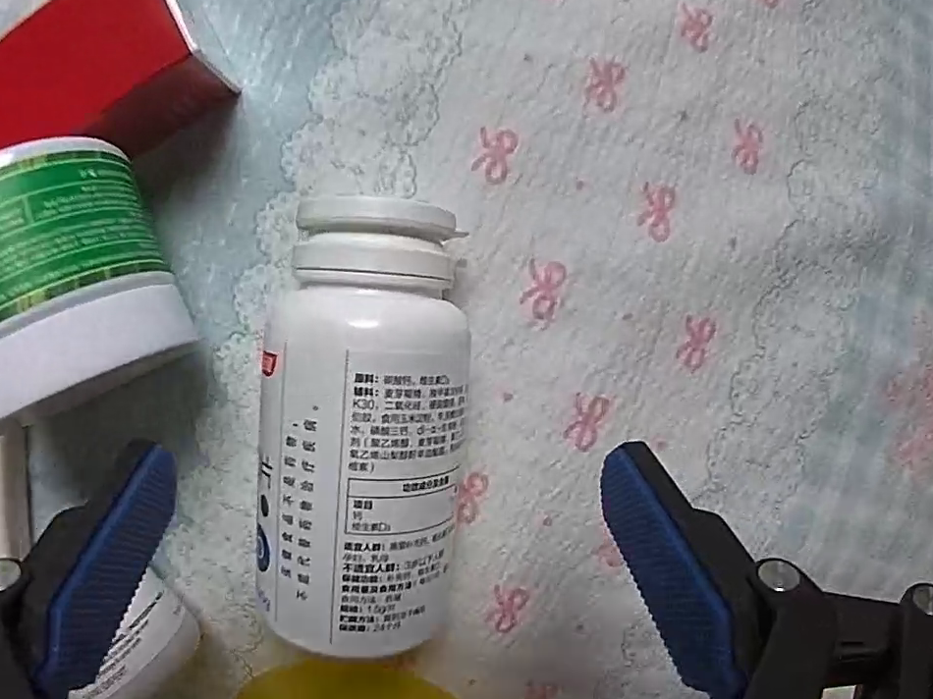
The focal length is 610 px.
For a two-finger grasp, how wide is the white pill bottle near (363, 351) (inches)?
about 1.8 inches

Give me the depth of the red box near (107, 63). Answer in inches.
about 5.2 inches

How far do you reckon the white pill bottle near (363, 351) is from the red box near (107, 63) (inches)?
about 3.7 inches

